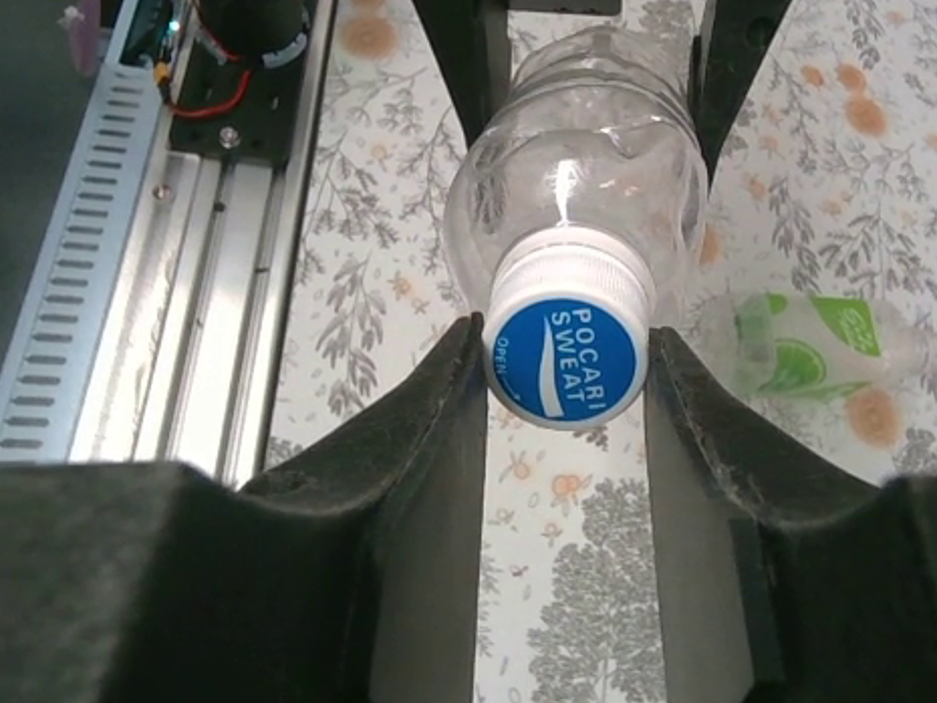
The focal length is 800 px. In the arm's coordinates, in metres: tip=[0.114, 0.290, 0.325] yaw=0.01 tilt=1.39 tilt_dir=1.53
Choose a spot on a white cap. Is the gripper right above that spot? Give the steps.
White cap: pixel (571, 341)
Spot straight below the gripper: (570, 342)
Error right in the image ≈ -0.004 m
Error up in the image ≈ -0.006 m
Image right, in the arm's axes = (cos(yaw), sin(yaw)) = (cos(0.01), sin(0.01)) = (1.000, 0.010)
Image up, in the arm's axes = (-sin(yaw), cos(yaw)) = (-0.010, 1.000)
Move = error right × image right + error up × image up = -0.004 × (1.000, 0.010) + (-0.006) × (-0.010, 1.000) = (-0.004, -0.006) m
Goal = tip + move = (0.114, 0.290) + (-0.004, -0.006) = (0.110, 0.284) m
Distance to move = √((-0.004)² + (-0.006)²) = 0.007 m
Lined up (within 0.02 m)? 0.007 < 0.02, so yes
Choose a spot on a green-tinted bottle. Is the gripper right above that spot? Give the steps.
Green-tinted bottle: pixel (809, 345)
Spot straight below the gripper: (570, 342)
Error right in the image ≈ 0.217 m
Error up in the image ≈ 0.124 m
Image right, in the arm's axes = (cos(yaw), sin(yaw)) = (cos(0.01), sin(0.01)) = (1.000, 0.010)
Image up, in the arm's axes = (-sin(yaw), cos(yaw)) = (-0.010, 1.000)
Move = error right × image right + error up × image up = 0.217 × (1.000, 0.010) + 0.124 × (-0.010, 1.000) = (0.216, 0.126) m
Goal = tip + move = (0.114, 0.290) + (0.216, 0.126) = (0.330, 0.416) m
Distance to move = √(0.216² + 0.126²) = 0.250 m
Lined up (within 0.02 m)? 0.250 ≥ 0.02, so no
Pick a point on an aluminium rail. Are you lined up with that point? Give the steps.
Aluminium rail: pixel (194, 285)
Spot straight below the gripper: (570, 342)
Error right in the image ≈ -0.136 m
Error up in the image ≈ 0.141 m
Image right, in the arm's axes = (cos(yaw), sin(yaw)) = (cos(0.01), sin(0.01)) = (1.000, 0.010)
Image up, in the arm's axes = (-sin(yaw), cos(yaw)) = (-0.010, 1.000)
Move = error right × image right + error up × image up = -0.136 × (1.000, 0.010) + 0.141 × (-0.010, 1.000) = (-0.137, 0.140) m
Goal = tip + move = (0.114, 0.290) + (-0.137, 0.140) = (-0.023, 0.430) m
Distance to move = √((-0.137)² + 0.140²) = 0.196 m
Lined up (within 0.02 m)? 0.196 ≥ 0.02, so no
